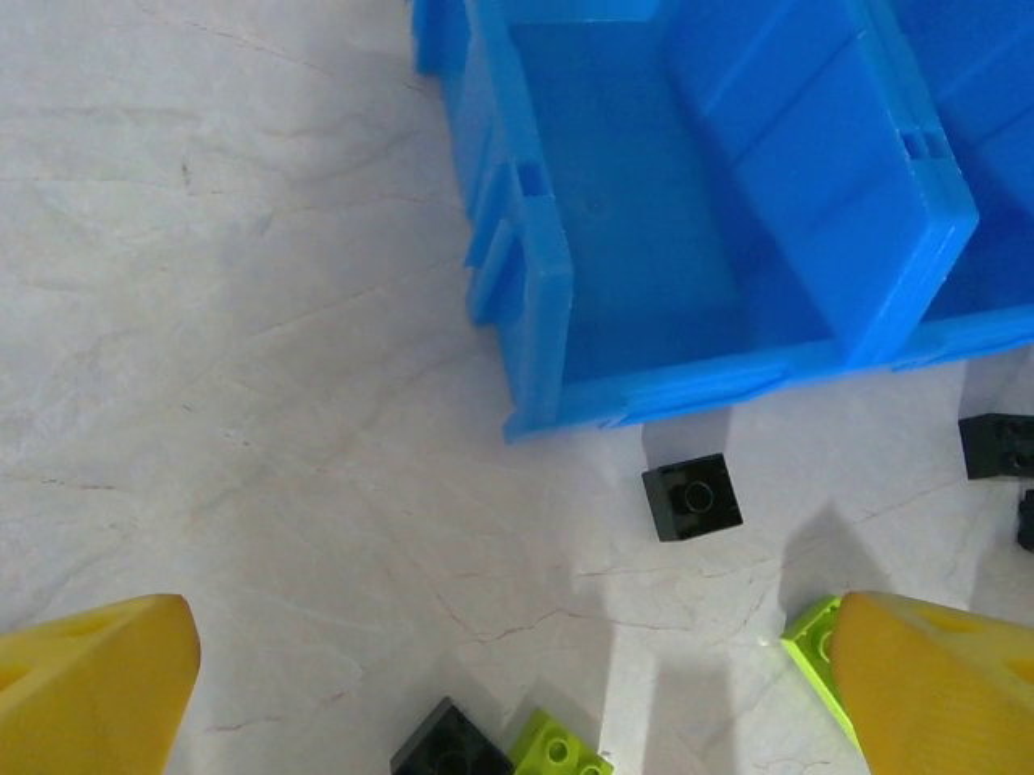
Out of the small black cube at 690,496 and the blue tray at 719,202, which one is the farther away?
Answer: The blue tray.
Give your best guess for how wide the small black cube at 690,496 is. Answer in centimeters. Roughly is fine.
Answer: About 4 centimeters.
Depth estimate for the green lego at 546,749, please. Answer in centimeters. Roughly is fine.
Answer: About 23 centimeters.
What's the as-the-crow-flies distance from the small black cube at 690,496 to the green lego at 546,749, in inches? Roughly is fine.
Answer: About 5 inches.
